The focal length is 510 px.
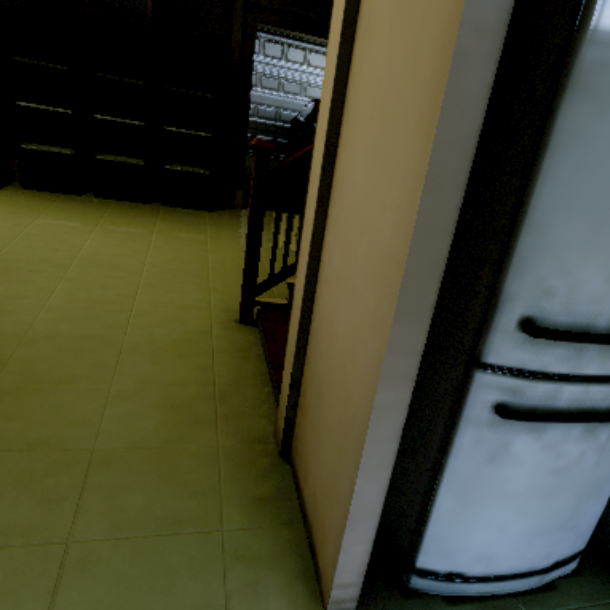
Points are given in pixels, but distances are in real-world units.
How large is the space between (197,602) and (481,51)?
66.6 inches

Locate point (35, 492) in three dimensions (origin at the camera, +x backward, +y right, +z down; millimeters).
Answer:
(-1966, -974, 697)

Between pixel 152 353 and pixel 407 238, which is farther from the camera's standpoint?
pixel 152 353

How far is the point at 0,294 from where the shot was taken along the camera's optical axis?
3.50 meters

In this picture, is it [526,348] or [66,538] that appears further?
[66,538]

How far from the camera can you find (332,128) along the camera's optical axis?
70.5 inches

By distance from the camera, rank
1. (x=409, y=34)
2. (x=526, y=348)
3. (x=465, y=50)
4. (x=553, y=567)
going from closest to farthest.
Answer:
(x=465, y=50) → (x=409, y=34) → (x=526, y=348) → (x=553, y=567)

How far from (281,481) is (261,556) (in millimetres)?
401

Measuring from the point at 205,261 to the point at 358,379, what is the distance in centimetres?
349

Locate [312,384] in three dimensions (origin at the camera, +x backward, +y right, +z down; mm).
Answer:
(-1941, 36, 306)

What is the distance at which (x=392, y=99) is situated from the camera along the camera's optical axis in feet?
4.27

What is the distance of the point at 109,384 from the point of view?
106 inches

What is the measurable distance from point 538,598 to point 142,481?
1572 millimetres

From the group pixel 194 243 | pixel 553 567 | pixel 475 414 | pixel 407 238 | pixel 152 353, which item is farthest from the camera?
pixel 194 243

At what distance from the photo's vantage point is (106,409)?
249 centimetres

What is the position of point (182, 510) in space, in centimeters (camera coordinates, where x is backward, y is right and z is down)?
(-195, -45, 78)

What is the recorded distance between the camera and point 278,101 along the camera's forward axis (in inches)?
475

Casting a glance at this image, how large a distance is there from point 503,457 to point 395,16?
125cm

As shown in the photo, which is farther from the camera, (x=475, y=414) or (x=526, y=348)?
(x=475, y=414)

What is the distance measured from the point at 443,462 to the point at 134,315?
250 centimetres

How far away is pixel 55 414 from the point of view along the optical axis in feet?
7.92

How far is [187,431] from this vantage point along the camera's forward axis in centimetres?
240

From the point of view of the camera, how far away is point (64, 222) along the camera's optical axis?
202 inches
